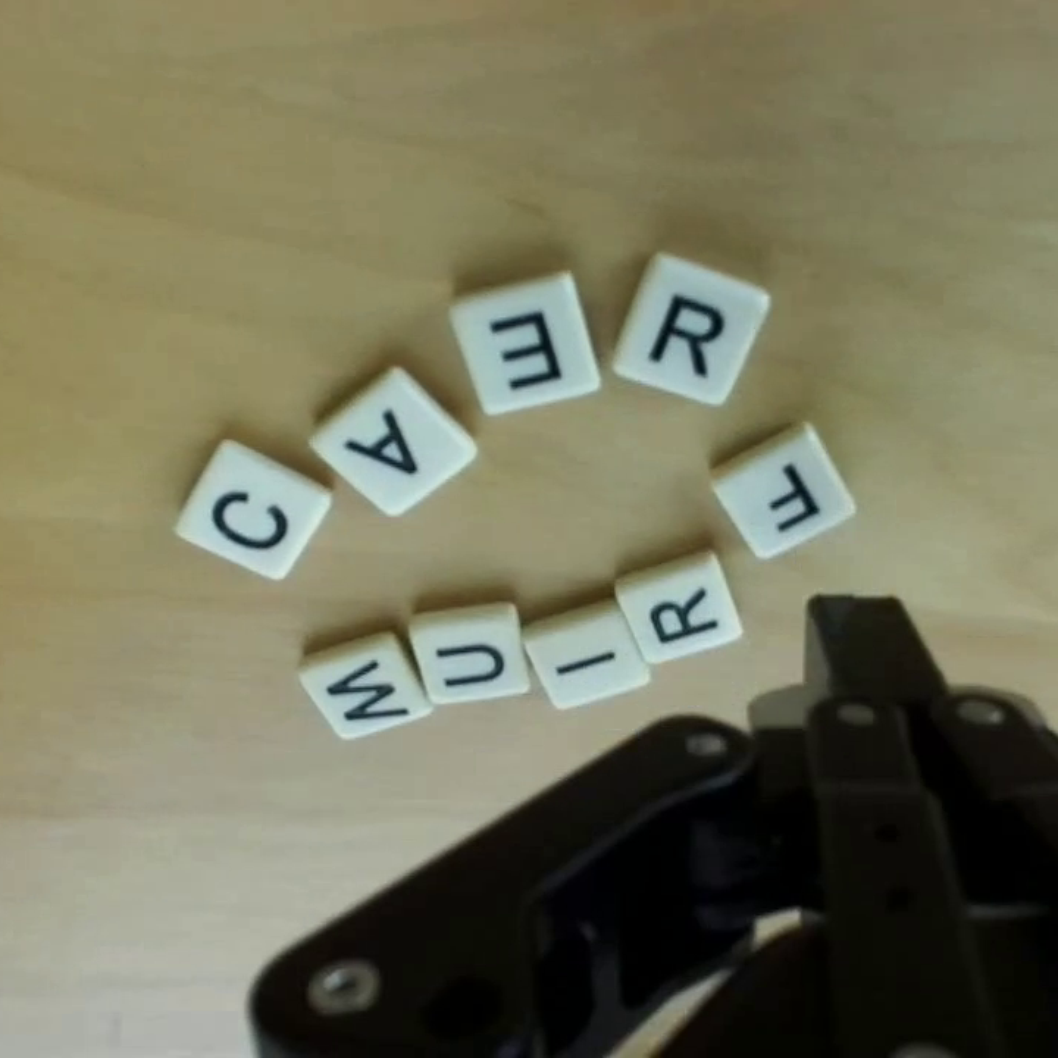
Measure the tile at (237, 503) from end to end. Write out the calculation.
Real size ≈ 1.9 cm
Opposite edges: (197, 483), (308, 539)
Size in the image = √((308 − 197)² + (539 − 483)²) = 124 px
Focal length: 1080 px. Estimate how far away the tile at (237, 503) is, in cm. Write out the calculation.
Depth = focal length × real size ÷ size in the image = 1080 × 1.9 ÷ 124 = 16.5 cm
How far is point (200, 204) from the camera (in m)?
0.147
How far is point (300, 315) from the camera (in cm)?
15.7
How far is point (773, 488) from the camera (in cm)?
17.7
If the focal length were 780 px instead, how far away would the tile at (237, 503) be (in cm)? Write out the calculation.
Depth = focal length × real size ÷ size in the image = 780 × 1.9 ÷ 124 = 12.0 cm
